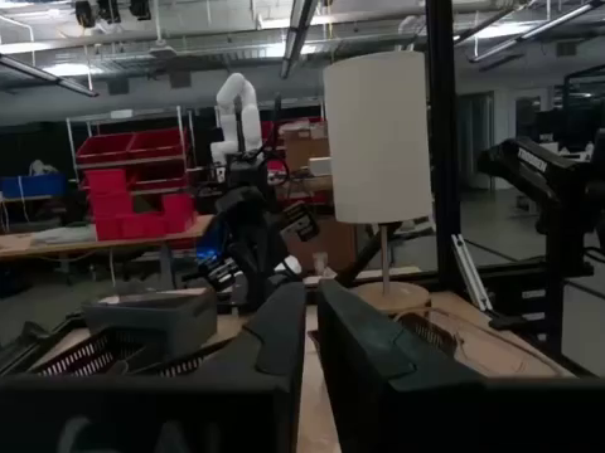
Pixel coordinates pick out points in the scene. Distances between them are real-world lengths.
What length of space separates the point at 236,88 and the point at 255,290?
175.7 cm

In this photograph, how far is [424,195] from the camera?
643mm

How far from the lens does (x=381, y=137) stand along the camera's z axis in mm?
609

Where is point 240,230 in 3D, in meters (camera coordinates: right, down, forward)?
(-0.096, 0.007, 0.615)

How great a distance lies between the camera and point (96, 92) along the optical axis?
476.6 centimetres

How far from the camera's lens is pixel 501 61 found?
5.030 m

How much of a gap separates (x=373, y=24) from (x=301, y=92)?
3.543 ft

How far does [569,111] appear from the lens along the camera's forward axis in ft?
15.985

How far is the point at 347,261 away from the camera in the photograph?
2571 mm

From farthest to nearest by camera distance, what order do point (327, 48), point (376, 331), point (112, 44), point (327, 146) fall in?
point (327, 48), point (112, 44), point (327, 146), point (376, 331)

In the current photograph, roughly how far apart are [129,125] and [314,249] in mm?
2699

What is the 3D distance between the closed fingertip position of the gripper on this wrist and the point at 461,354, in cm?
51.4

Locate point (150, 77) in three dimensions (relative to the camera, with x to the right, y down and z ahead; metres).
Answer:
(-1.834, -1.797, 4.815)

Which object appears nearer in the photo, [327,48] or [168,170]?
[168,170]

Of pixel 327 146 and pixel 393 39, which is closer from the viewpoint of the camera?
pixel 327 146

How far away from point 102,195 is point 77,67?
10.463ft

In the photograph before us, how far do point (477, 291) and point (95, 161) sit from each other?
3601mm

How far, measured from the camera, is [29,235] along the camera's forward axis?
8.039ft

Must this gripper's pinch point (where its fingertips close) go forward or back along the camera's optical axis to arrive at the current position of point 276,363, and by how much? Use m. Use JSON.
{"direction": "back", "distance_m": 0.048}

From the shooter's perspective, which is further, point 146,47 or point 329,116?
point 146,47

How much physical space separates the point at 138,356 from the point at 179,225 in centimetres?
180.6

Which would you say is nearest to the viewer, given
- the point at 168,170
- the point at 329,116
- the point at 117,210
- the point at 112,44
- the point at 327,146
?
the point at 329,116

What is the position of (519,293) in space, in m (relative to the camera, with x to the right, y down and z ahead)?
(0.422, 0.132, 0.814)

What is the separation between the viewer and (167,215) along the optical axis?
2.249m

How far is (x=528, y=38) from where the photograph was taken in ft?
16.078

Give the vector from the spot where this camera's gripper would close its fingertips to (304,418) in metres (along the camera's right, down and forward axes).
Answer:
(-0.003, 0.188, 0.329)

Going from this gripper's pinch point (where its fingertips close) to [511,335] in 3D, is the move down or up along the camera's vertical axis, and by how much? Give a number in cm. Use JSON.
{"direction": "down", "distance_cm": 13.7}
